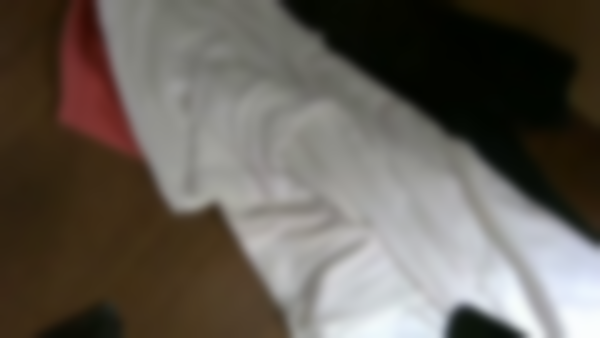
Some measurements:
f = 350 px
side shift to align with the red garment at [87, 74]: 6.3in left
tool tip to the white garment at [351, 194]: 7.5in
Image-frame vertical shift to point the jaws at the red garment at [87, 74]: up
